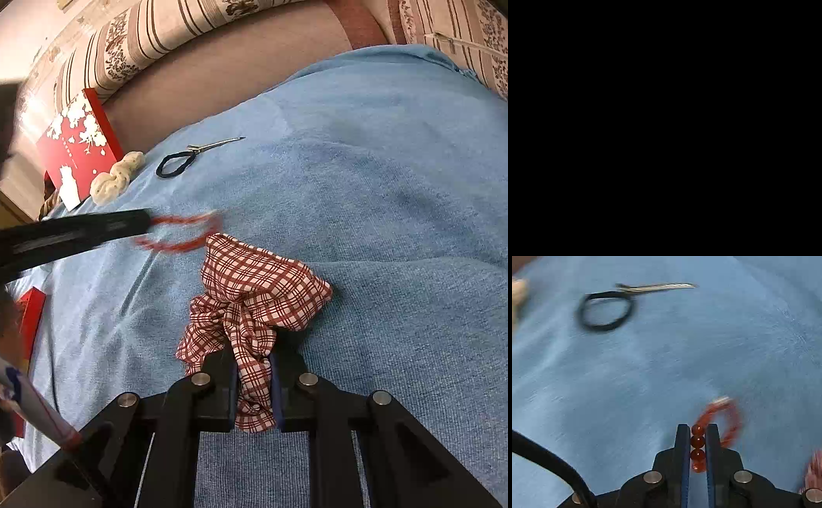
Looking at point x=732, y=315 and point x=620, y=506, what sits nearer the lens is point x=620, y=506.
The z-distance from the camera to point x=692, y=506 is 14 cm.
The photo places point x=819, y=341 at a depth of 18 cm.
Point x=819, y=341 and point x=515, y=294 sit about 34 cm from each other.
